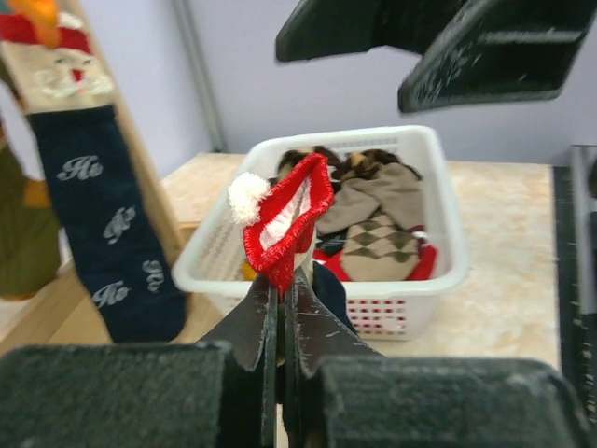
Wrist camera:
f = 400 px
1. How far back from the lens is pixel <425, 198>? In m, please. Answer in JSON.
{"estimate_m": 0.498}
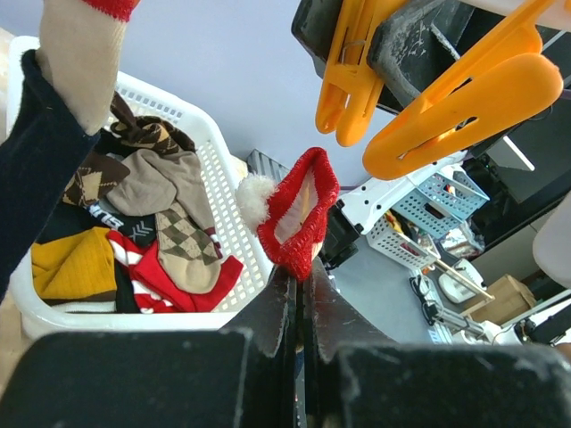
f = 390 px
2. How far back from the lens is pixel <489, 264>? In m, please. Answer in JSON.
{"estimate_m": 3.942}
